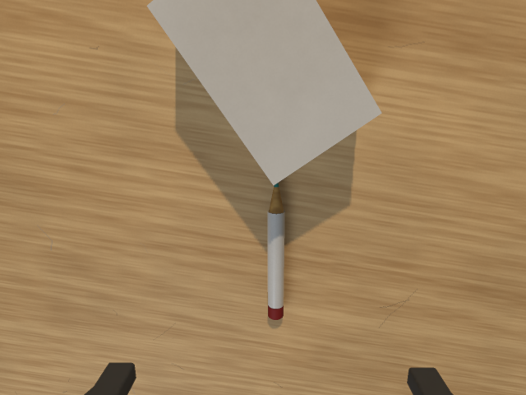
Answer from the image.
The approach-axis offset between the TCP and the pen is 96 millimetres.
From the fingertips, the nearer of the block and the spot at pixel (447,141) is the block.
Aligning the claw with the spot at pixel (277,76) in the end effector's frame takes 2 millimetres to the right and 101 millimetres up.
